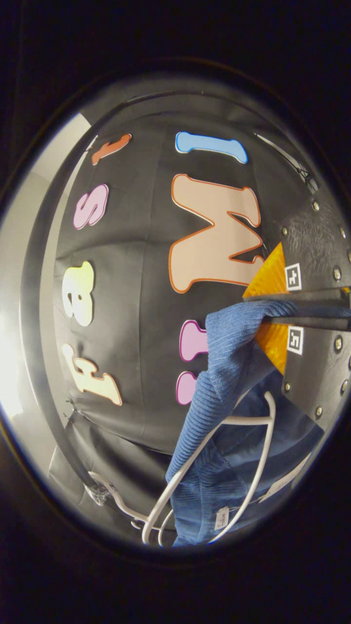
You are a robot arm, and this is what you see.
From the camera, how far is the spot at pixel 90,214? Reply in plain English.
Maybe 18.1in.

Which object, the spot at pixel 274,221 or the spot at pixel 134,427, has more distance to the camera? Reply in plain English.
The spot at pixel 134,427.

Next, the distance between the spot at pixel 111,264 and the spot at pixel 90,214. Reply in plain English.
I get 12.6in.

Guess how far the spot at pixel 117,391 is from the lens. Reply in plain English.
20.5in, roughly.

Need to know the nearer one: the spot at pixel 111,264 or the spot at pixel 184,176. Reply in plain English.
The spot at pixel 184,176, it seems.

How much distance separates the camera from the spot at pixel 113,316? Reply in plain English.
Roughly 18.3in.

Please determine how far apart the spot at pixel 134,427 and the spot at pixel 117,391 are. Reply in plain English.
Roughly 8.4in.

